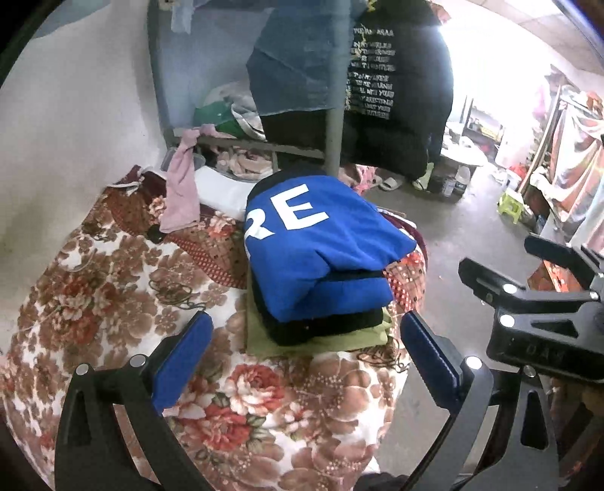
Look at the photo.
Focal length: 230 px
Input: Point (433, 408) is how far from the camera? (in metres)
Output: 0.820
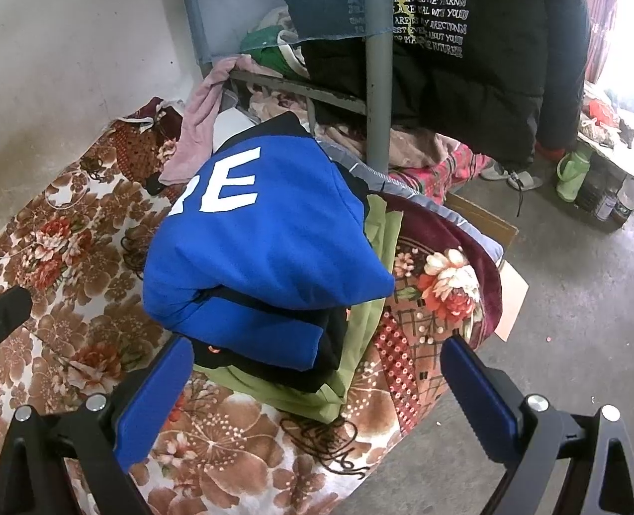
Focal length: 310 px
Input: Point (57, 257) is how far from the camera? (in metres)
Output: 0.710
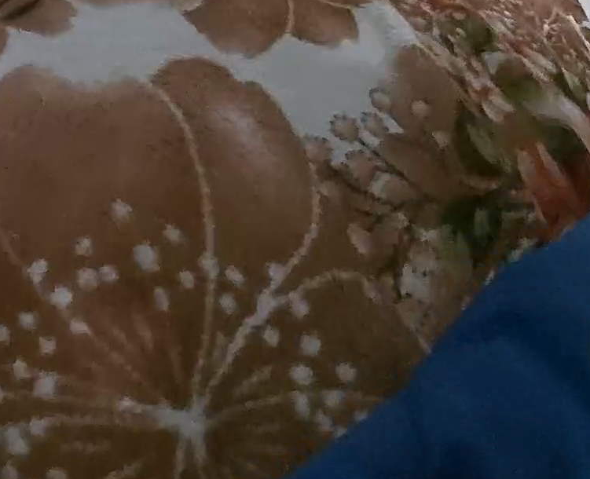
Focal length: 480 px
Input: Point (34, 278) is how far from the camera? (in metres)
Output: 0.106
